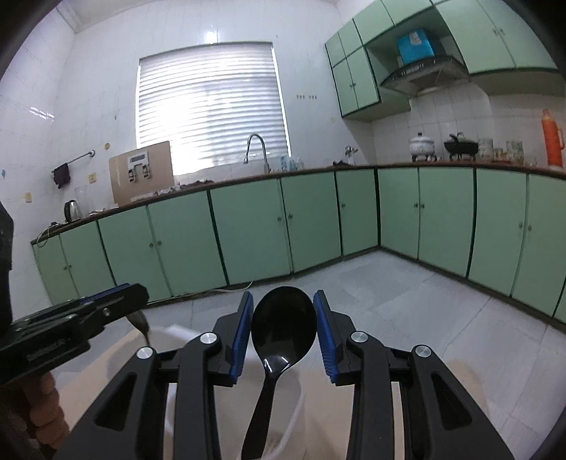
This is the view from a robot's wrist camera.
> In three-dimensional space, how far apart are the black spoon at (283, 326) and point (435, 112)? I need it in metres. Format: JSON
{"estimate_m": 2.22}
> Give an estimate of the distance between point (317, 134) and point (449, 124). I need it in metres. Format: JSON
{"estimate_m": 1.34}
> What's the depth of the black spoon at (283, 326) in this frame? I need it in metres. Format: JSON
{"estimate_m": 0.10}
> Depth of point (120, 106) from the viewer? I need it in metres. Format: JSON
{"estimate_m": 1.34}
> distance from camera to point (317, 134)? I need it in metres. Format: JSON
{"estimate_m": 2.05}
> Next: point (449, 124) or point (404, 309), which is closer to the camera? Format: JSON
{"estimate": "point (404, 309)"}
